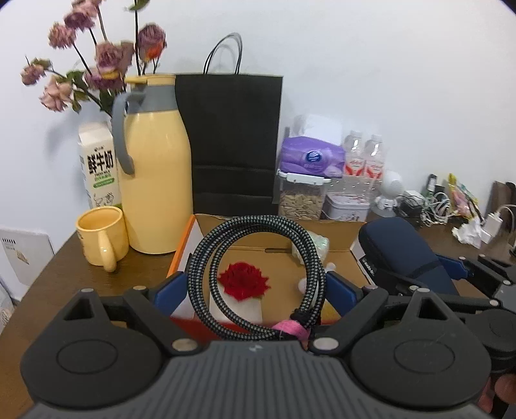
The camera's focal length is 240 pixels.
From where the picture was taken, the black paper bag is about 46.6 centimeters away.
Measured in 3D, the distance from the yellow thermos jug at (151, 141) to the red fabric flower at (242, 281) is 25.1 centimeters.
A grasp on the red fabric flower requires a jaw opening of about 5.2 centimeters.
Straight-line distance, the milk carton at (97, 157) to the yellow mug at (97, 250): 20.0 centimeters.
